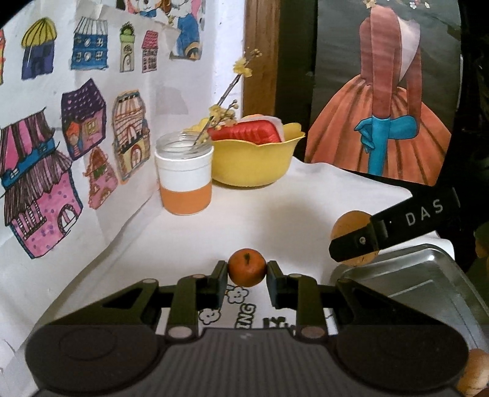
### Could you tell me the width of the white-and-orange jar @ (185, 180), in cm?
7.6 centimeters

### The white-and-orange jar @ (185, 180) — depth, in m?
0.289 meters

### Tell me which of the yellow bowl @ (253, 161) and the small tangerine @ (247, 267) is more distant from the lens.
the yellow bowl

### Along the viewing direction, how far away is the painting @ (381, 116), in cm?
61.0 centimeters

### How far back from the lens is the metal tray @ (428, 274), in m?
0.215 meters

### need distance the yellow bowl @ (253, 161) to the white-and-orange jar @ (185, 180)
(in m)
0.110 meters

